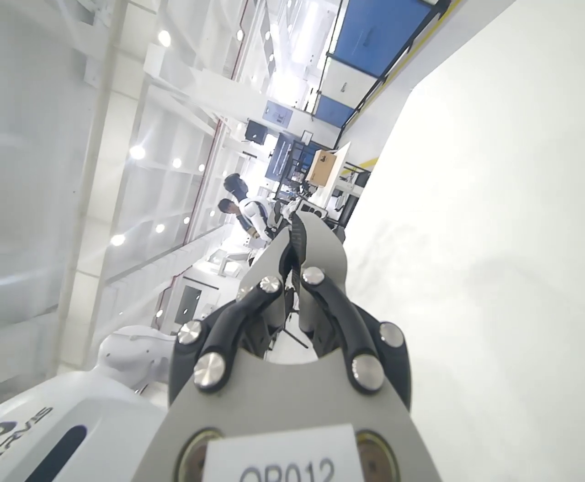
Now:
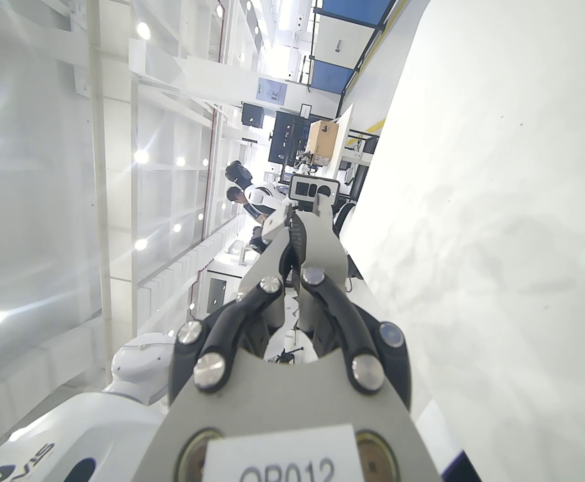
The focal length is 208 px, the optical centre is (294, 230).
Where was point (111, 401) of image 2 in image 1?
[100, 379]
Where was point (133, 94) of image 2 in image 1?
[142, 92]
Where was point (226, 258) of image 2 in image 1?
[206, 266]
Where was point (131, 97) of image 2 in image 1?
[140, 95]
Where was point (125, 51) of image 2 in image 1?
[143, 53]
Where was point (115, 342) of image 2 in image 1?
[65, 343]
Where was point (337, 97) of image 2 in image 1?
[337, 130]
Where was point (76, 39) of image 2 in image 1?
[96, 34]
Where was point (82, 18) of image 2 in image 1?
[107, 17]
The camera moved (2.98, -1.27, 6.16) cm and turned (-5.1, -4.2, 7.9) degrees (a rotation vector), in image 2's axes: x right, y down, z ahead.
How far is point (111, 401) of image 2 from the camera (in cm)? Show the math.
Match in image 1: (100, 379)
Lens distortion: too large to triangulate
Estimated depth ≈ 32.7 cm
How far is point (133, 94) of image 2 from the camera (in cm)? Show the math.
Match in image 1: (142, 92)
Lens distortion: small
With the camera's turn undone = (142, 92) rotated by (5.1, 4.2, -7.9) degrees = (138, 94)
Shift in x = 138 − 133 = 5 px, too small to triangulate
Estimated depth ≈ 282.5 cm
